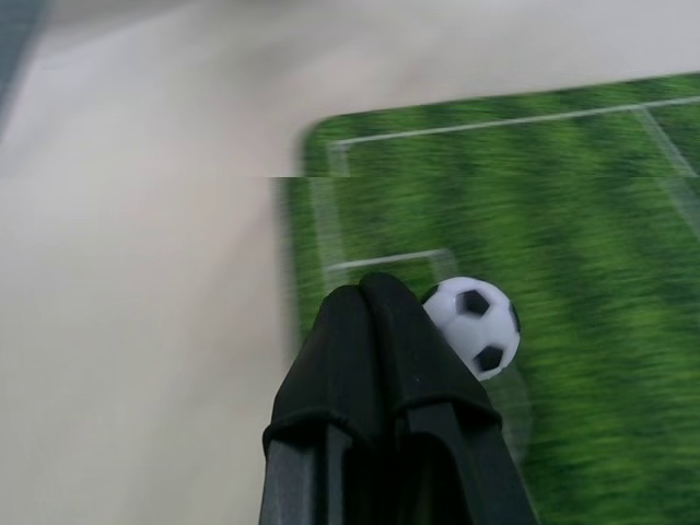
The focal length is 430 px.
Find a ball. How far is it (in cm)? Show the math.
Pixel: (474, 325)
Endpoints: (443, 281), (511, 361)
Size in pixels = sqrt((511 - 443)**2 + (361 - 281)**2) = 105 px
Actual size ~ 2.5 cm
Distance = focal length * actual size / size in pixels = 430 * 2.5 / 105 = 10.2 cm
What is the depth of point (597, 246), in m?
0.126
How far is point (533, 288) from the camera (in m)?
0.120
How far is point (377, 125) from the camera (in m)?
0.156
